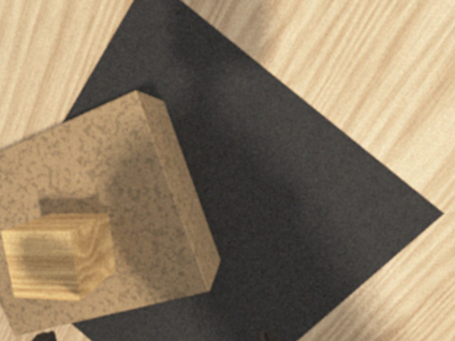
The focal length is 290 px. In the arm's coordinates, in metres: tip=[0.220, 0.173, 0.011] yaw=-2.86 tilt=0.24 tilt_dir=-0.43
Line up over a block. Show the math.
Block: at (59, 255)
Spot straight below the gripper: (191, 275)
Offset right in the picture ≈ -0.057 m
Offset up in the picture ≈ 0.023 m
Picture right, in the arm's axes = (cos(yaw), sin(yaw)) = (cos(-2.86), sin(-2.86)) = (-0.961, -0.278)
Picture up, in the arm's axes = (-sin(yaw), cos(yaw)) = (0.278, -0.961)
Move = offset right × picture right + offset up × picture up = -0.057 × (-0.961, -0.278) + 0.023 × (0.278, -0.961) = (0.061, -0.006) m
New position = tip + move = (0.220, 0.173) + (0.061, -0.006) = (0.281, 0.167) m
Distance to move = √(0.061² + (-0.006)²) = 0.061 m
Lined up before moving (within 0.02 m)? 0.061 ≥ 0.02, so no
